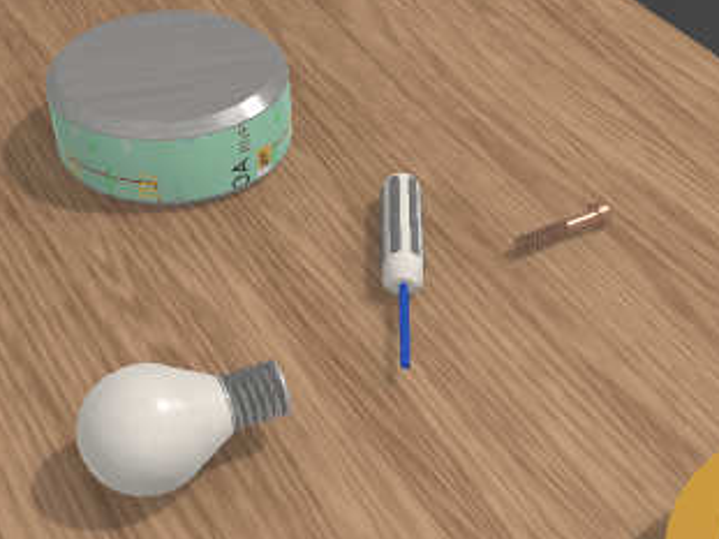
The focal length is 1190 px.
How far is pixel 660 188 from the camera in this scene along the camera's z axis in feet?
1.44

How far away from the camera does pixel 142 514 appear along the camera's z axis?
0.33 metres

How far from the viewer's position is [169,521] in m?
0.32

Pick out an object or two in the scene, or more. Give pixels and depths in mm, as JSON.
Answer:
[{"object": "bulb", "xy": [169, 422], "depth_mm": 311}, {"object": "bolt", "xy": [565, 227], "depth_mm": 409}, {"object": "screwdriver", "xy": [403, 248], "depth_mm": 390}]

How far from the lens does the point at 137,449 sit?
309 mm

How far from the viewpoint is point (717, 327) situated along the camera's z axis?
379mm
